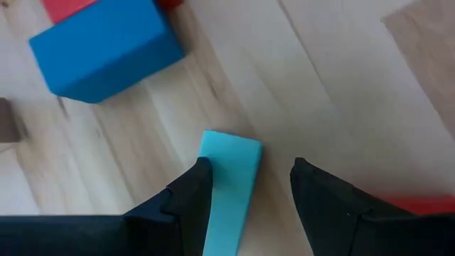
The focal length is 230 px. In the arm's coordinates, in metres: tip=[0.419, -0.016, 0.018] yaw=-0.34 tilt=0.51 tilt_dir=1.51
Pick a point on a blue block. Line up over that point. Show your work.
Blue block: pixel (106, 46)
Spot straight below the gripper: (250, 170)
Error right in the image ≈ -0.060 m
Error up in the image ≈ 0.054 m
Image right, in the arm's axes = (cos(yaw), sin(yaw)) = (cos(-0.34), sin(-0.34)) = (0.943, -0.333)
Image up, in the arm's axes = (-sin(yaw), cos(yaw)) = (0.333, 0.943)
Move = error right × image right + error up × image up = -0.060 × (0.943, -0.333) + 0.054 × (0.333, 0.943) = (-0.039, 0.071) m
New position = tip + move = (0.419, -0.016) + (-0.039, 0.071) = (0.380, 0.055) m
Distance to move = √((-0.039)² + 0.071²) = 0.081 m
Already lined up (within 0.02 m)? 0.081 ≥ 0.02, so no
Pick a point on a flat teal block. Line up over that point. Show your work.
Flat teal block: pixel (229, 177)
Spot straight below the gripper: (250, 170)
Error right in the image ≈ -0.009 m
Error up in the image ≈ -0.003 m
Image right, in the arm's axes = (cos(yaw), sin(yaw)) = (cos(-0.34), sin(-0.34)) = (0.943, -0.333)
Image up, in the arm's axes = (-sin(yaw), cos(yaw)) = (0.333, 0.943)
Move = error right × image right + error up × image up = -0.009 × (0.943, -0.333) + (-0.003) × (0.333, 0.943) = (-0.009, 0.000) m
New position = tip + move = (0.419, -0.016) + (-0.009, 0.000) = (0.410, -0.016) m
Distance to move = √((-0.009)² + 0.000²) = 0.009 m
Already lined up (within 0.02 m)? 0.009 < 0.02, so yes
